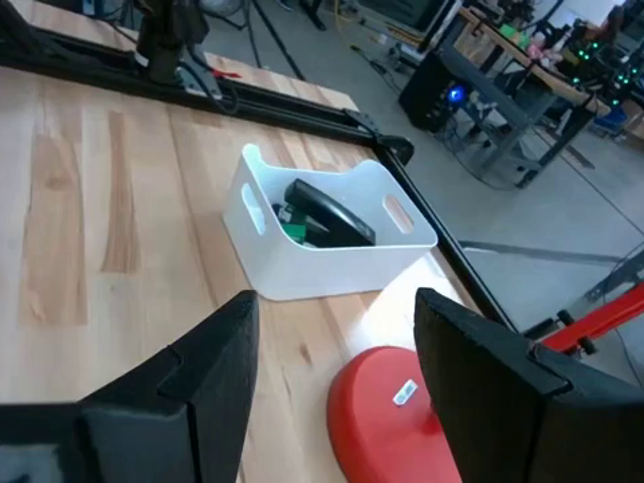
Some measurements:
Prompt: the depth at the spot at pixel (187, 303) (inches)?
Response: 14.2 in

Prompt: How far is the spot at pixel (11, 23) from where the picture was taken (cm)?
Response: 44.6 cm

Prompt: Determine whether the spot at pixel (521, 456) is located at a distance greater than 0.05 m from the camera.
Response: Yes

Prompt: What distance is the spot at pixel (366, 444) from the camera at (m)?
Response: 0.319 m

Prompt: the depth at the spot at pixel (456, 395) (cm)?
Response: 9.4 cm

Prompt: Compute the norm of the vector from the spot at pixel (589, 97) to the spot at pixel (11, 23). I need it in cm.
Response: 356.4 cm

